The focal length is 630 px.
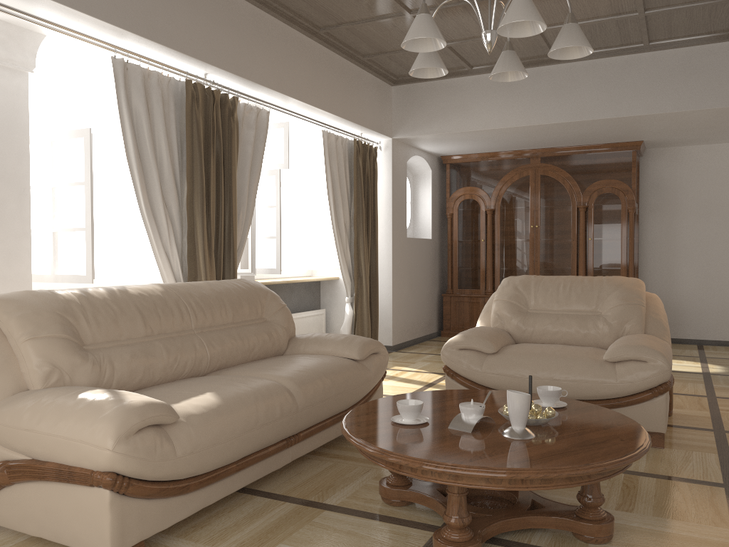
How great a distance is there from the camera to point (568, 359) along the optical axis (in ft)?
11.9

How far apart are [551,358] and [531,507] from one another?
1.33 m

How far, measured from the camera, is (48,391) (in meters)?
2.26

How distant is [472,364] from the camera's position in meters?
3.82

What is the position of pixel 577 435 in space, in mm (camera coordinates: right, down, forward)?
(766, 582, 2267)

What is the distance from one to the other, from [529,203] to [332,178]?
275 cm

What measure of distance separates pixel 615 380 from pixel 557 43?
1.93m

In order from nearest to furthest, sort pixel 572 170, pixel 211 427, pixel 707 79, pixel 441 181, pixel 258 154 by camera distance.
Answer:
1. pixel 211 427
2. pixel 258 154
3. pixel 707 79
4. pixel 572 170
5. pixel 441 181

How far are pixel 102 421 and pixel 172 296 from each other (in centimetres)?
120

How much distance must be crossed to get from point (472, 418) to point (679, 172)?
6.21m

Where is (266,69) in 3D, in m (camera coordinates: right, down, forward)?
(-0.73, -1.53, 4.73)

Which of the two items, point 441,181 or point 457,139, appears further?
point 441,181

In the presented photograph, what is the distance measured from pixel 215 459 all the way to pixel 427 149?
5.76m

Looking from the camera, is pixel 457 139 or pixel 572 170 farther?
pixel 572 170

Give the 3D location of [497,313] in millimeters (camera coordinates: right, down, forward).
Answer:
(909, 275, 4323)

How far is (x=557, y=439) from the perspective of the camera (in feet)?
7.30

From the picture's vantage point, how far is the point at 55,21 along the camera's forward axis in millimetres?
3392

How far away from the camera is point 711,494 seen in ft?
8.99

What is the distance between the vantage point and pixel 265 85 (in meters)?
4.72

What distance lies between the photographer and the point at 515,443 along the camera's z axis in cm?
218

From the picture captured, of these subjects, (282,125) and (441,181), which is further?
(441,181)

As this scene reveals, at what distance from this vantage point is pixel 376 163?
6.65 meters

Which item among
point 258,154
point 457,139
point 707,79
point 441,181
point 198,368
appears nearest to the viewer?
point 198,368
